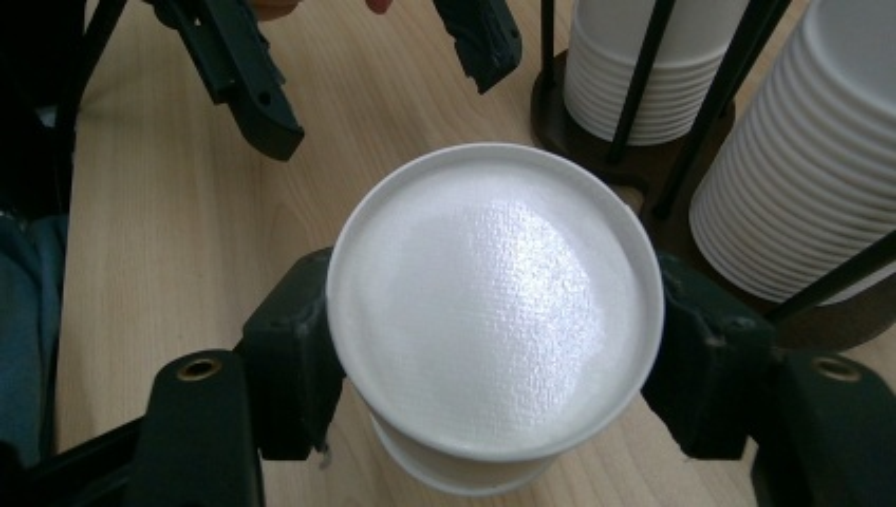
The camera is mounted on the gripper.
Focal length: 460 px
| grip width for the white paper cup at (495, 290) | 57 mm. |
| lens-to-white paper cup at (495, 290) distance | 82 mm. |
